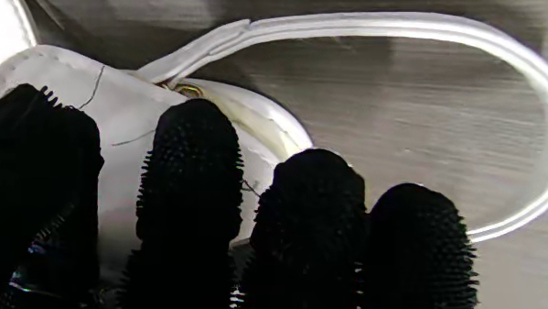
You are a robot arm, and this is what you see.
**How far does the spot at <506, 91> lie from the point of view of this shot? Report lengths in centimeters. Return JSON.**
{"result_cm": 13}

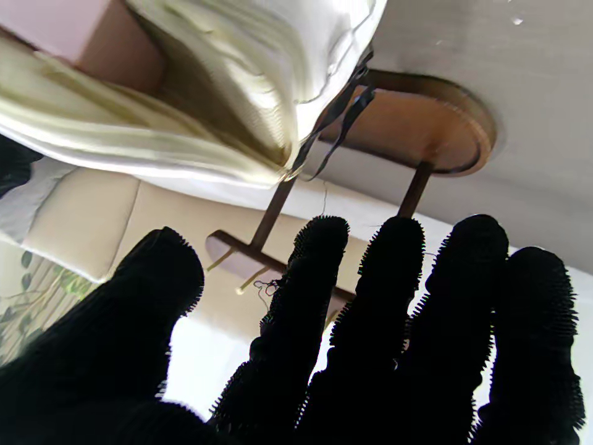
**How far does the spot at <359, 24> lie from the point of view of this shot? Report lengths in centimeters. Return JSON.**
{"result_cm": 17}

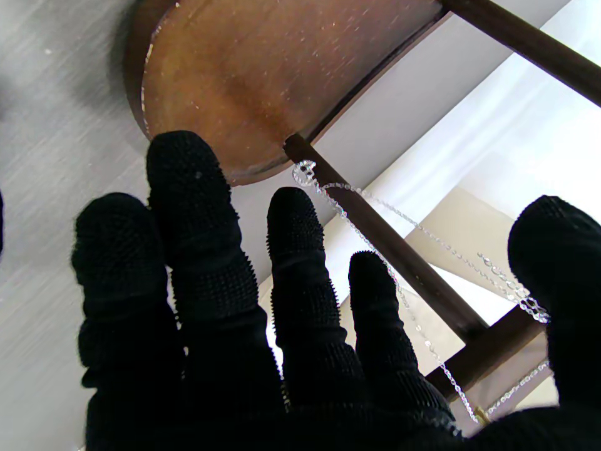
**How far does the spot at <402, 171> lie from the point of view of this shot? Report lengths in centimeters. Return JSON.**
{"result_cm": 39}

